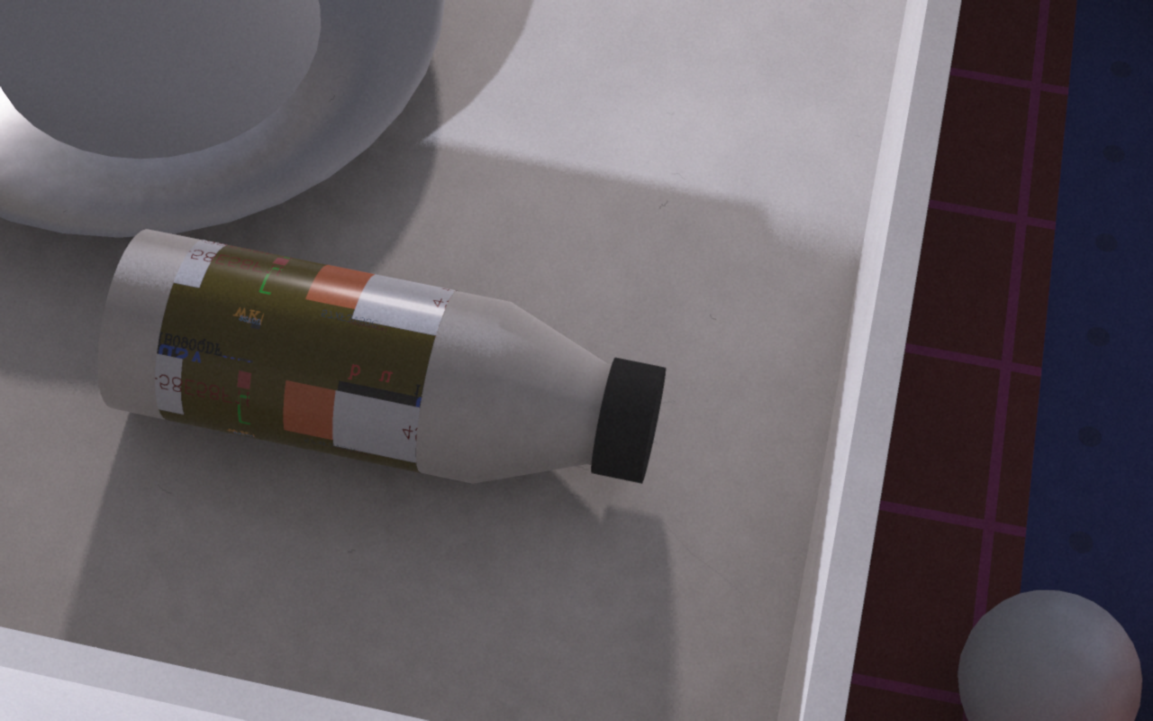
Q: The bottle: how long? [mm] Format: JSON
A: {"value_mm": 139}
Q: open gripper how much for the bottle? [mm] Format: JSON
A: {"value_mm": 46}
